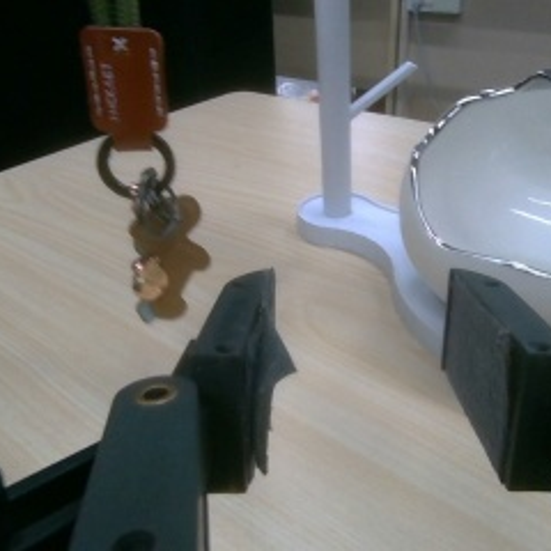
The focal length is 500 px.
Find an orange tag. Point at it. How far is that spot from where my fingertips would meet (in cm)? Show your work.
Where the fingertips would meet: at (355, 304), depth ≈ 11.2 cm
Orange tag: at (122, 51), depth ≈ 15.8 cm
Ahead = object depth - fingertip depth = 15.8 - 11.2 = 4.6 cm
Right of the fingertips ≈ -7.0 cm
Down from the fingertips ≈ -7.8 cm
Straight-line distance = √(ahead² + right² + down²) = √(4.6² + (-7.0)² + (-7.8)²) = 11.4 cm
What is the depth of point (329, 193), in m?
0.34
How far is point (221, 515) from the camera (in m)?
0.19
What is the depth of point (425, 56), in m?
1.61
